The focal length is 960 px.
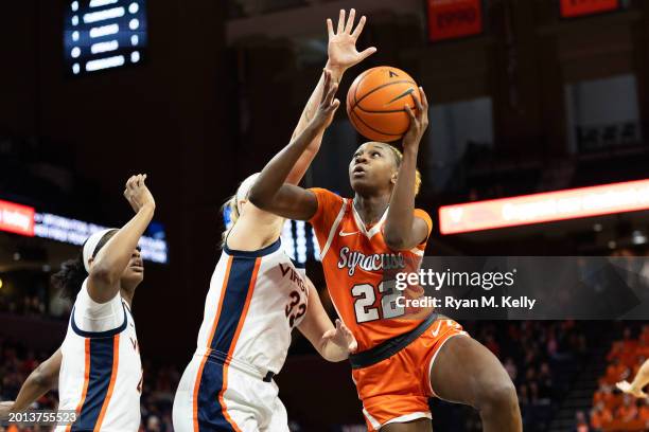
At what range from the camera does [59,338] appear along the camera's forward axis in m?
21.0

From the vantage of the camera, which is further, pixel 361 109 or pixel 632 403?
pixel 632 403

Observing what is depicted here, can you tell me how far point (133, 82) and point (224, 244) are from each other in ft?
59.2

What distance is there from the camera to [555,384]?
17.4m

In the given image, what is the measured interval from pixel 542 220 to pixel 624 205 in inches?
58.6

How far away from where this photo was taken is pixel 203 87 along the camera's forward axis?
21281mm

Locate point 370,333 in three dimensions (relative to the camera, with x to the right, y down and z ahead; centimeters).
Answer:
(22, 55, 455)

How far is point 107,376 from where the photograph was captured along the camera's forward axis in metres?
4.28

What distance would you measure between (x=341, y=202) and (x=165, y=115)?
17302 mm

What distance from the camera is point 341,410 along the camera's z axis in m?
20.3

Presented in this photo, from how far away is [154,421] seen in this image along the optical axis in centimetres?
1309

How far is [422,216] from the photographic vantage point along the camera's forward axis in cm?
455

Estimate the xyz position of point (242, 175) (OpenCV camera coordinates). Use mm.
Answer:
(-1851, -920, 21688)

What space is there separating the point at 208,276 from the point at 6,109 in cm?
573

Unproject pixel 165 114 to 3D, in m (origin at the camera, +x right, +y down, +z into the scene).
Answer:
(-3.53, -2.26, 21.45)

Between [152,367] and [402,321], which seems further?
[152,367]

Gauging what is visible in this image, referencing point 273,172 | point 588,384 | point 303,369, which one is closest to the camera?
point 273,172

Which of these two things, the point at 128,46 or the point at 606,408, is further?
the point at 606,408

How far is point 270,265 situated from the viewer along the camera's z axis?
423cm

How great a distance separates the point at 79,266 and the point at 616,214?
47.0ft

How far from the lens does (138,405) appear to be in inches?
173

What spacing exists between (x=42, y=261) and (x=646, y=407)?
12.2m

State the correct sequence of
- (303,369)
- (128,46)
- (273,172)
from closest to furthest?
1. (273,172)
2. (128,46)
3. (303,369)
